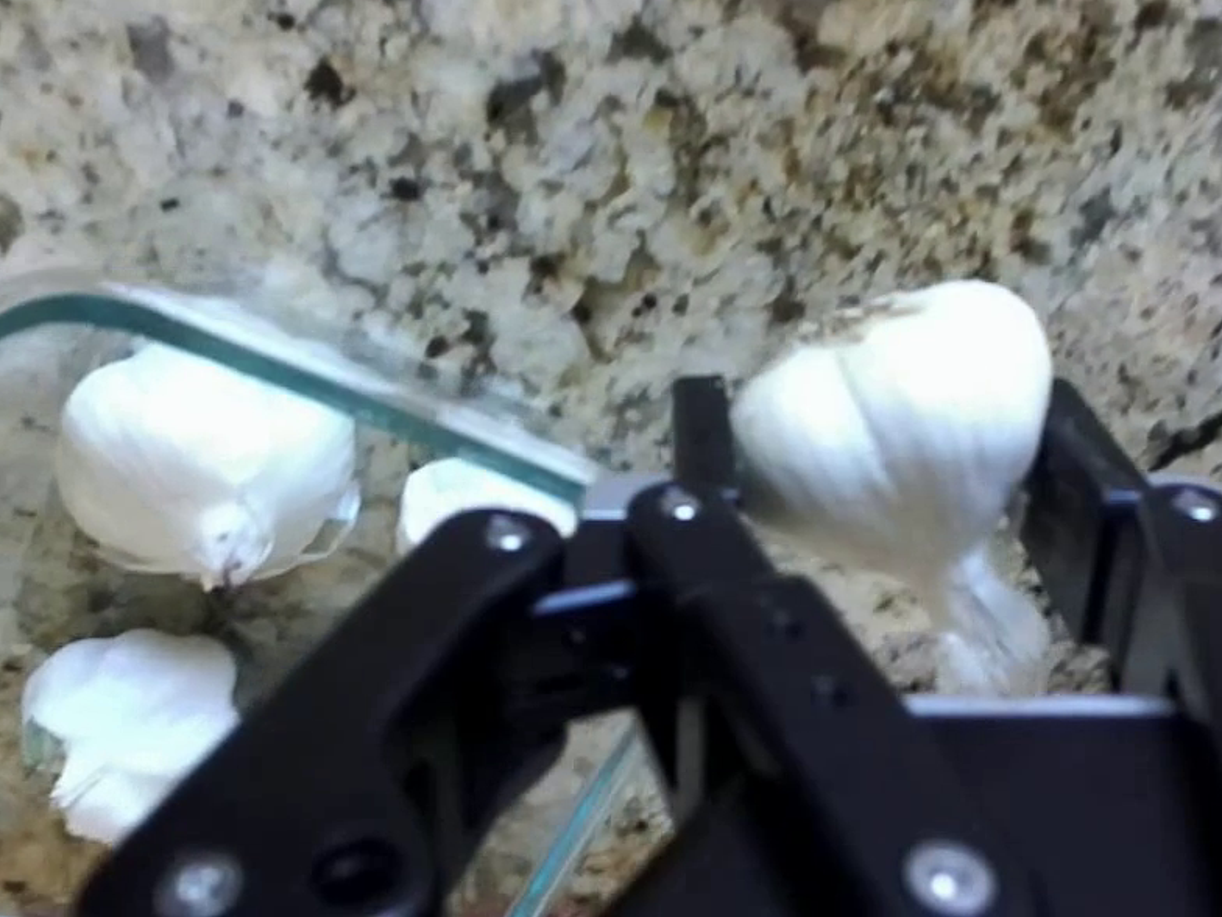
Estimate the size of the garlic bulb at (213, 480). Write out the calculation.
Actual span: about 5.8 cm
Edge pixels: (61, 424), (324, 521)
Span in pixels = sqrt((324 - 61)^2 + (521 - 424)^2) = 280 px
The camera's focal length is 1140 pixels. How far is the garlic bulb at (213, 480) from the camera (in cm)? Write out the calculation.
Depth = focal length * actual span / span in pixels = 1140 * 5.8 / 280 = 23.6 cm
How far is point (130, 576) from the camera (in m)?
0.294
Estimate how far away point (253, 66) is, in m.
0.250
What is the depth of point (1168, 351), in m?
0.314
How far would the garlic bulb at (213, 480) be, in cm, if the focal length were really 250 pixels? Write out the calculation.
Depth = focal length * actual span / span in pixels = 250 * 5.8 / 280 = 5.2 cm
